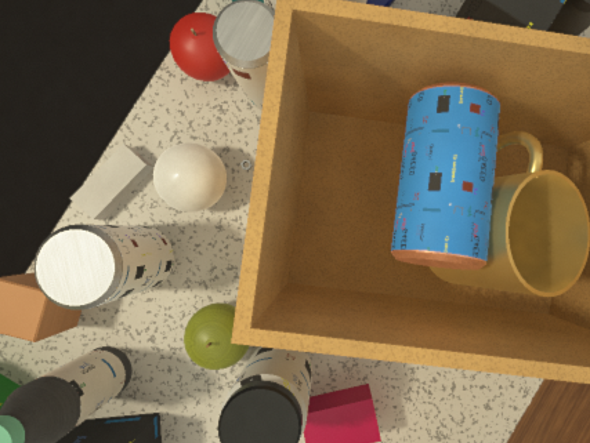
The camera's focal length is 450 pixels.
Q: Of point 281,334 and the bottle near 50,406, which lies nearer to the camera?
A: point 281,334
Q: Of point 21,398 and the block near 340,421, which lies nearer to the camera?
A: point 21,398
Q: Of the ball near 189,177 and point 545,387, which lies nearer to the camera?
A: ball near 189,177
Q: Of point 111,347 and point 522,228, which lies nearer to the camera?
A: point 522,228
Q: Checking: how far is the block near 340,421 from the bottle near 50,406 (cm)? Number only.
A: 24.0
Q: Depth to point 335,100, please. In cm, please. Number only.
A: 41.6
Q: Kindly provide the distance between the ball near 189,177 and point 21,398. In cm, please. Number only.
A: 21.0
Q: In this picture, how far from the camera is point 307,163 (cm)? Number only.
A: 47.0
